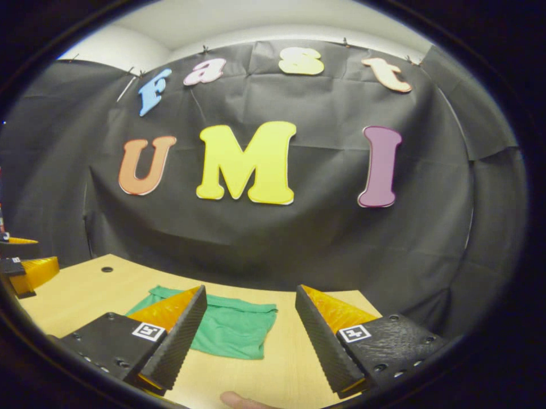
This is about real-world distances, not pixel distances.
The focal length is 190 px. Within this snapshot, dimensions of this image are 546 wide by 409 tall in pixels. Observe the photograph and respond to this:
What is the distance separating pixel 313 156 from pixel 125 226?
0.852 meters

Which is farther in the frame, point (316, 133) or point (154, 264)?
point (154, 264)

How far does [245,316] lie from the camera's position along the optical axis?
409 mm

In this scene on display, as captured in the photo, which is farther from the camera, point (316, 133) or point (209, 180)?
point (209, 180)

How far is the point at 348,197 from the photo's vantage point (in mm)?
537

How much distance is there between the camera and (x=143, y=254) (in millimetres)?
633

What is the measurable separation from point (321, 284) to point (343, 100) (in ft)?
2.535

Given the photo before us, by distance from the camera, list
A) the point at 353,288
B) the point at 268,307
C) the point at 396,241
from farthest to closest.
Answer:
the point at 353,288 → the point at 396,241 → the point at 268,307

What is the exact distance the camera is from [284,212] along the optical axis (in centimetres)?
56.7

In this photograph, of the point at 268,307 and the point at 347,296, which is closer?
the point at 268,307

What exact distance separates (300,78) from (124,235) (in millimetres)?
1116

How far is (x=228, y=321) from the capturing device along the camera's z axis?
1.219ft

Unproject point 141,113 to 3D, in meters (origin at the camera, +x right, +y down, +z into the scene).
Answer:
(-0.678, -0.571, 0.661)

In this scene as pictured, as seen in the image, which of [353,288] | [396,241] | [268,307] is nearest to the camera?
[268,307]

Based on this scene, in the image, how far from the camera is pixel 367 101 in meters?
0.516

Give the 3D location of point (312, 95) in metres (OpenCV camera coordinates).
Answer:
(0.162, -0.467, 0.558)

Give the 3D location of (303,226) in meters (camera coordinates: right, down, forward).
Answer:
(0.097, 0.080, 0.566)

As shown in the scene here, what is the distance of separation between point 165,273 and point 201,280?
0.151 metres

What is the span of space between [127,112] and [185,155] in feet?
2.047

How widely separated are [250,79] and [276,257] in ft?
2.660

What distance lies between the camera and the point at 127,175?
0.612m

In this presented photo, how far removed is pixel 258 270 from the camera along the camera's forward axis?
1.984 feet

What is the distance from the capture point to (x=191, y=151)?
62.1cm
